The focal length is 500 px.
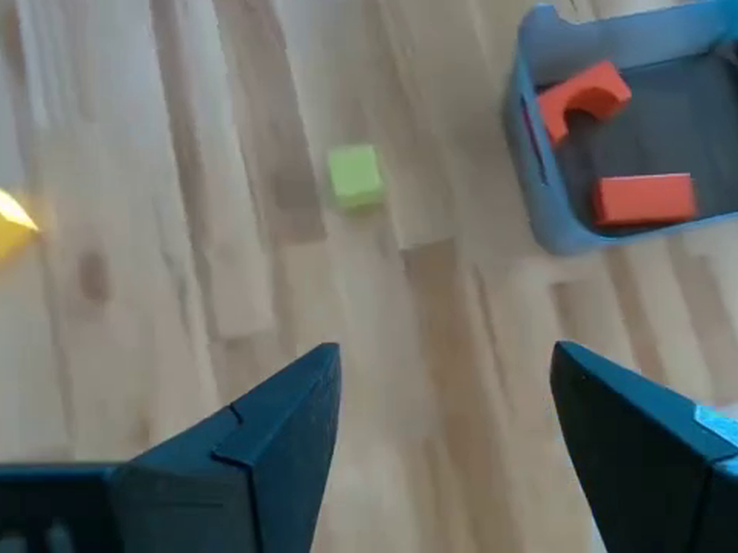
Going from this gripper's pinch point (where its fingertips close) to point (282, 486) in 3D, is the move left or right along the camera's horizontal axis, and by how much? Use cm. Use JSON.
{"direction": "left", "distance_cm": 3.1}

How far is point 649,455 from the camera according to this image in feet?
0.22

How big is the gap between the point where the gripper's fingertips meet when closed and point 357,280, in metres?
0.22

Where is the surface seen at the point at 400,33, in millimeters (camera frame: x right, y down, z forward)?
(23, -175, 356)

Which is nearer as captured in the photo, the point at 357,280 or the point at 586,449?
the point at 586,449

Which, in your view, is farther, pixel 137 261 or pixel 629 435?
pixel 137 261

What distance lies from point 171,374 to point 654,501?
0.31 meters

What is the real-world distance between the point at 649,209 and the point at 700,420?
0.29 meters

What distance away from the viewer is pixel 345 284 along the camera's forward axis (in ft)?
1.08

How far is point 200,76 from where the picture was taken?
35.4 cm

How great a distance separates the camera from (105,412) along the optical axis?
321 millimetres

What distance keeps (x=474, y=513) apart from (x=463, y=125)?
0.26 metres

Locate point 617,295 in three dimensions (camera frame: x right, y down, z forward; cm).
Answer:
(16.7, 1.3, 32.3)

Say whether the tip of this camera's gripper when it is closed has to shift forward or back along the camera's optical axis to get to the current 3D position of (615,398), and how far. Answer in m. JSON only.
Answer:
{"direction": "back", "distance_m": 0.032}

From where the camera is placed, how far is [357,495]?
30.9 cm

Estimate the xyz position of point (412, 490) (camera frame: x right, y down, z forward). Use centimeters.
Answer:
(2.8, 13.4, 30.9)

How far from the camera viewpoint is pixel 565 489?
1.003ft

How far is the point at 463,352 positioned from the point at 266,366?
0.13 m

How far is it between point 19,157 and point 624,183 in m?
0.41

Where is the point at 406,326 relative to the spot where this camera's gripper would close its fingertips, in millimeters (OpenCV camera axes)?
(7, 14, 216)

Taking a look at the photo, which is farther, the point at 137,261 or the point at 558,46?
the point at 137,261

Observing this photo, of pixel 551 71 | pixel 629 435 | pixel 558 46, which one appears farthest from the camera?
pixel 551 71

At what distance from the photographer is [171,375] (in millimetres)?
323

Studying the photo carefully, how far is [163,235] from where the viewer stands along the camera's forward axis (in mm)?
337

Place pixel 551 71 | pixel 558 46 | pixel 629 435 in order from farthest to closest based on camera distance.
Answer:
1. pixel 551 71
2. pixel 558 46
3. pixel 629 435

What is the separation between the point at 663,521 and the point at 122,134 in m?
0.37

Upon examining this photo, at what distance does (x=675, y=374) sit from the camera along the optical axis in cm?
31.4
